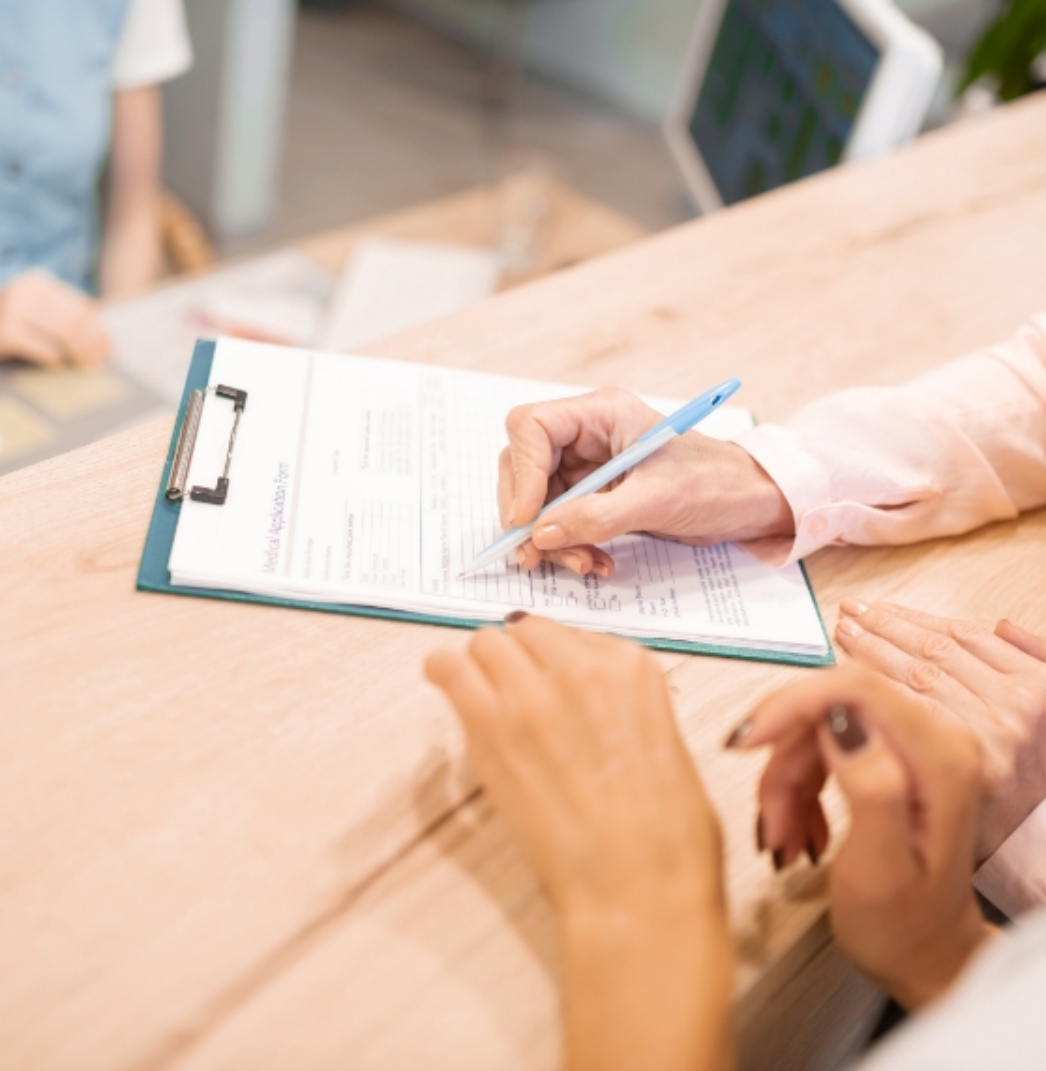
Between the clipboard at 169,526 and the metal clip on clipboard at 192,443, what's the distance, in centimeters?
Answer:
4 centimetres
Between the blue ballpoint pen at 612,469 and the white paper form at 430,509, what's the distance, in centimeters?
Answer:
8 centimetres
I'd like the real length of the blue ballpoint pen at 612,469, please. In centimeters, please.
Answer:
14 centimetres
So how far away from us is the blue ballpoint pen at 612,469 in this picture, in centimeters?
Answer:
66 centimetres
